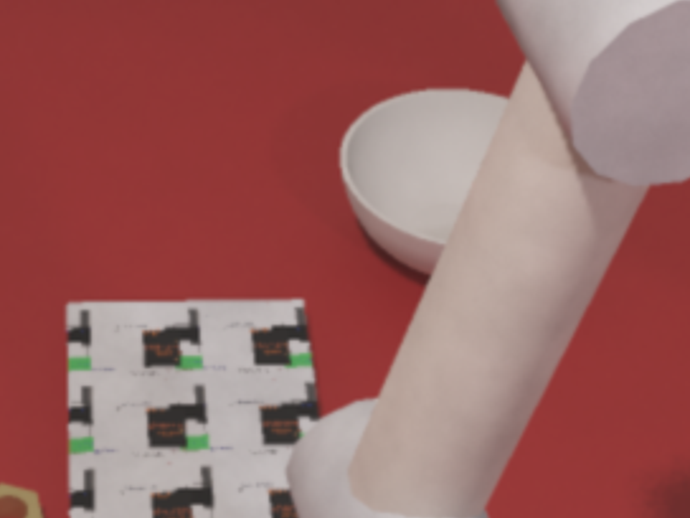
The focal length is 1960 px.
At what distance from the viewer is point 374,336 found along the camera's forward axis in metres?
1.09

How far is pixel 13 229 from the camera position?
1138 millimetres

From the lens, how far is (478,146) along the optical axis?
1.19m

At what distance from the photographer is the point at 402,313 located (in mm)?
1111

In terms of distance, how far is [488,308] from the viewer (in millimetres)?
662

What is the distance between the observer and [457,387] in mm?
682

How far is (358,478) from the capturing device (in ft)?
2.39

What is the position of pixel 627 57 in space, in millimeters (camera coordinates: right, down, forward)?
(83, -59, 579)

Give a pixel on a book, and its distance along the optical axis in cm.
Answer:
(186, 445), 99.7 cm

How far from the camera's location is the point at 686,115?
0.60 meters
